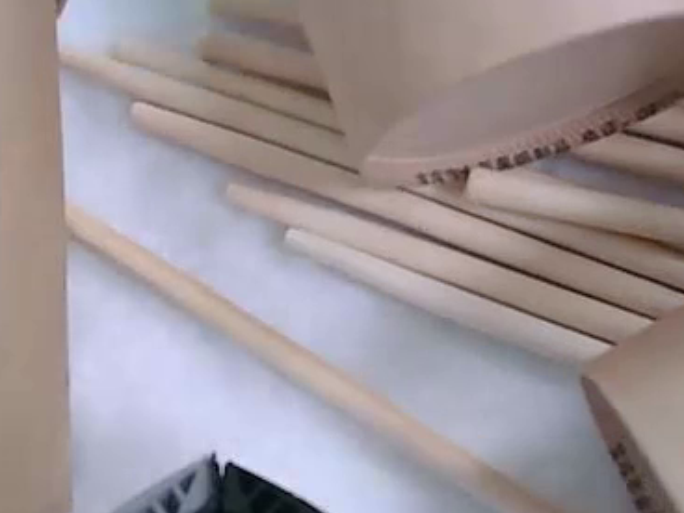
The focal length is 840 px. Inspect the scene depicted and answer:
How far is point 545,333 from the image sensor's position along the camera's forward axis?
0.525 ft

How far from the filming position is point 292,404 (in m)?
0.169

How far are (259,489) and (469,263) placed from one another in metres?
0.066

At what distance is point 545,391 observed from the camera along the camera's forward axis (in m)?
0.167

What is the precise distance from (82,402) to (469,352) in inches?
3.13

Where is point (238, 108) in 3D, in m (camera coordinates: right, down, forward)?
(-0.022, -0.032, 0.183)

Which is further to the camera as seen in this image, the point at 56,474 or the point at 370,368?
the point at 370,368

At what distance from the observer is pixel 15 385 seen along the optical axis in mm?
119

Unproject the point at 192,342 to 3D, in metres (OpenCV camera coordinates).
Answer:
(-0.031, 0.018, 0.172)

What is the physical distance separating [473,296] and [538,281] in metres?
0.012

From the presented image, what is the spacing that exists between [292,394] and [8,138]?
78 millimetres

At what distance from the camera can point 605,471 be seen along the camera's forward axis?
164 millimetres

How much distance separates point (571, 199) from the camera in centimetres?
16.4

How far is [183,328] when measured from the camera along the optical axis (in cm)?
17.3

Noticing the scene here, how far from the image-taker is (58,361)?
132 mm

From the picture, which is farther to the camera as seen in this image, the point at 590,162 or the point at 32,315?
the point at 590,162

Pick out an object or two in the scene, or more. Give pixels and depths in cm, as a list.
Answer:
- single stick (365, 402): 16.4 cm

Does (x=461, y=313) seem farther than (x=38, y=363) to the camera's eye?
Yes
